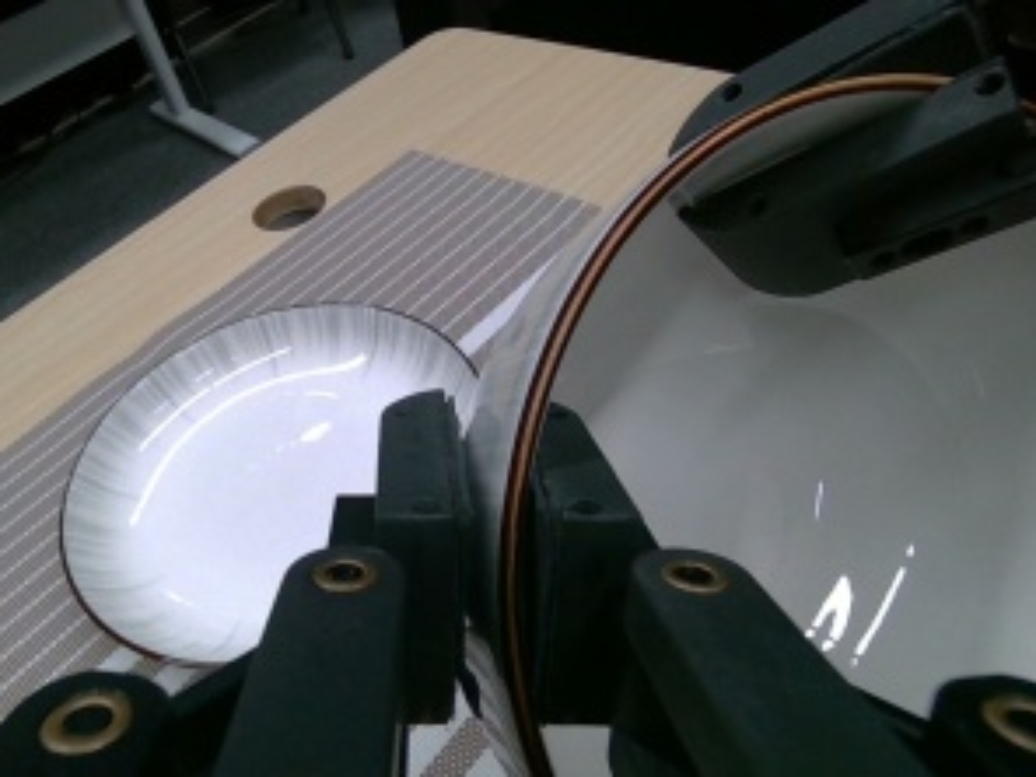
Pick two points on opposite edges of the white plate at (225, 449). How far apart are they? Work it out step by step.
True size ≈ 17.7 cm
Edge pixels: (100, 617), (380, 313)
Size in the image = √((380 − 100)² + (617 − 313)²) = 413 px
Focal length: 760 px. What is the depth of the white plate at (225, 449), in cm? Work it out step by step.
Distance = focal length × true size / size in the image = 760 × 17.7 / 413 = 32.6 cm
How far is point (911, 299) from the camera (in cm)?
14.6
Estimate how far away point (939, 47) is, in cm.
9.2
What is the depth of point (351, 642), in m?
0.060
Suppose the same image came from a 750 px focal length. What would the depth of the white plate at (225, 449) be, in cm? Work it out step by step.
Distance = focal length × true size / size in the image = 750 × 17.7 / 413 = 32.1 cm
